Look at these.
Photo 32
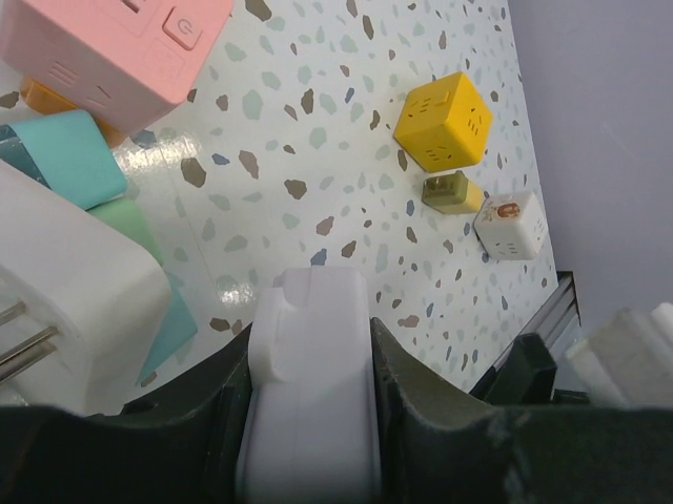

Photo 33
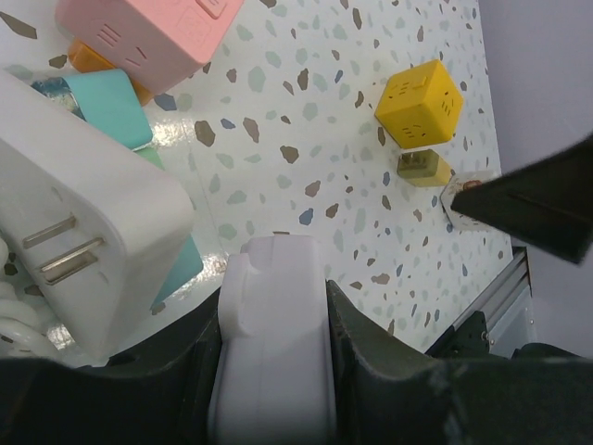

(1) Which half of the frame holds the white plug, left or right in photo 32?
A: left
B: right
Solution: A
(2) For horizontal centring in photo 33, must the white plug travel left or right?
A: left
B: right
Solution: B
